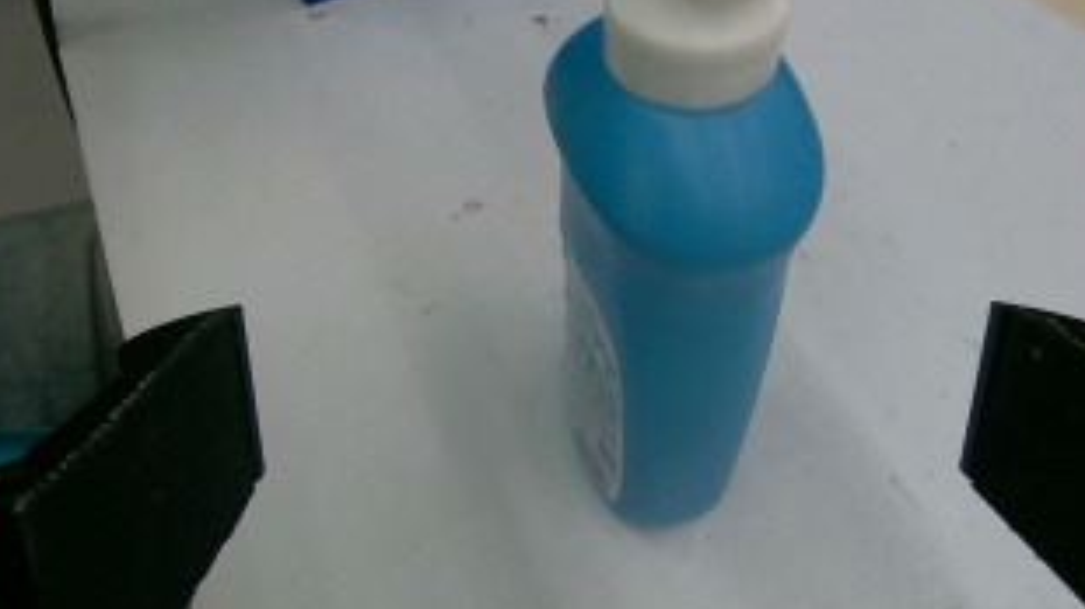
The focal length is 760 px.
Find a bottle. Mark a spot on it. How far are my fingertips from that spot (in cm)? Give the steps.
Where the fingertips would meet: pixel (587, 330), depth ≈ 11.2 cm
Bottle: pixel (673, 103), depth ≈ 13.6 cm
Forward = object depth − fingertip depth = 13.6 − 11.2 = 2.4 cm
Right of the fingertips ≈ 1.7 cm
Down from the fingertips ≈ -3.9 cm
Straight-line distance = √(forward² + right² + down²) = √(2.4² + 1.7² + (-3.9)²) = 4.9 cm
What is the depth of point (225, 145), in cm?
39.6
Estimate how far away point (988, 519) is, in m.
0.260
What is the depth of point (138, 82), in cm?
43.2
